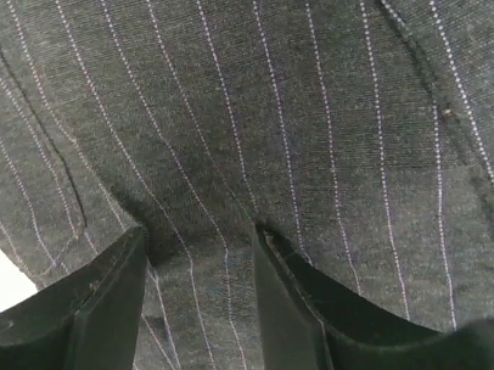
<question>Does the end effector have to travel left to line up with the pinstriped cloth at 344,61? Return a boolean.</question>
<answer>False</answer>
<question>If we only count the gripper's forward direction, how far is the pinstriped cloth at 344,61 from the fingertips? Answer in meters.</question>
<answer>0.01 meters</answer>
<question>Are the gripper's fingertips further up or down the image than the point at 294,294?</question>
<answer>Up</answer>
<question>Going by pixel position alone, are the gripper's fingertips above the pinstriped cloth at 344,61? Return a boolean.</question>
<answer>False</answer>
